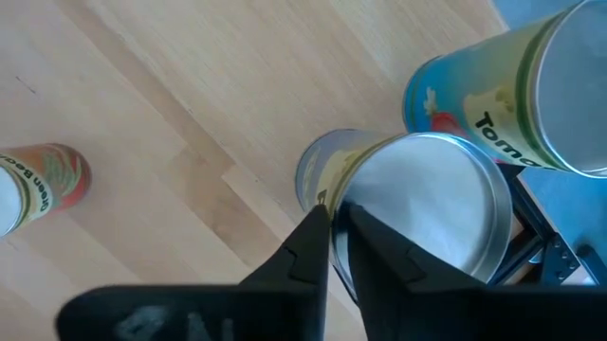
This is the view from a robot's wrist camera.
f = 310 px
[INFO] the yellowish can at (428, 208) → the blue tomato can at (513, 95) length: 0.05 m
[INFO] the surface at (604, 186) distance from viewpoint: 0.42 m
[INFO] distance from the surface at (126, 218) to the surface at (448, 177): 0.32 m
